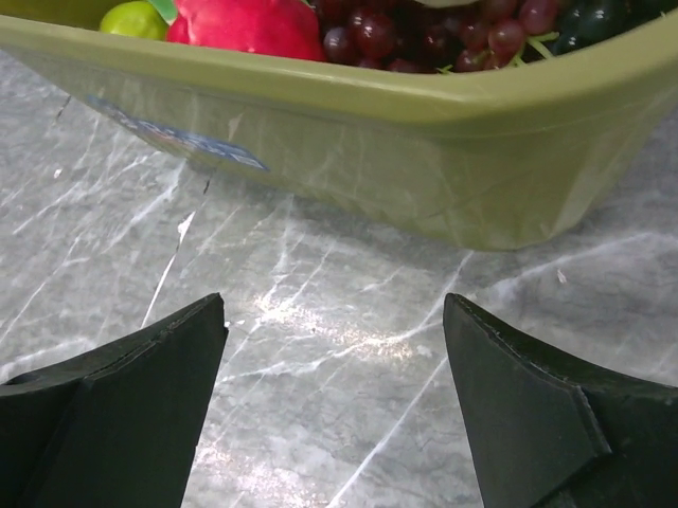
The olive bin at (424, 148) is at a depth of 11.8 cm.
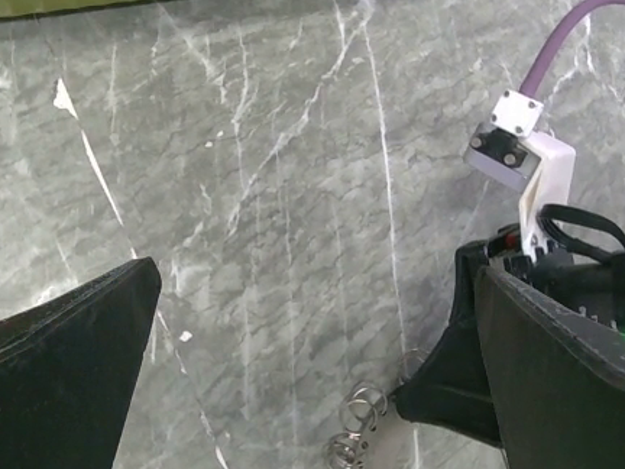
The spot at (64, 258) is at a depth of 32.8 cm.
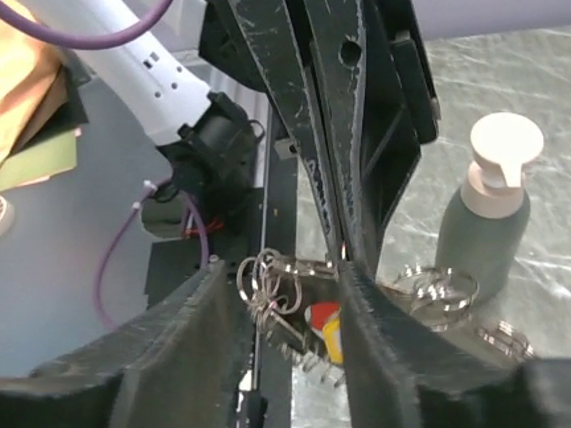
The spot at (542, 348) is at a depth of 46.8 cm.
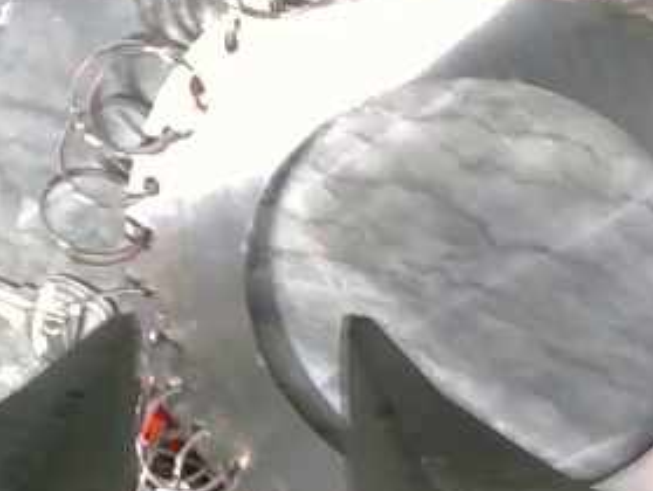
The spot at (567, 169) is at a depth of 16.5 cm.
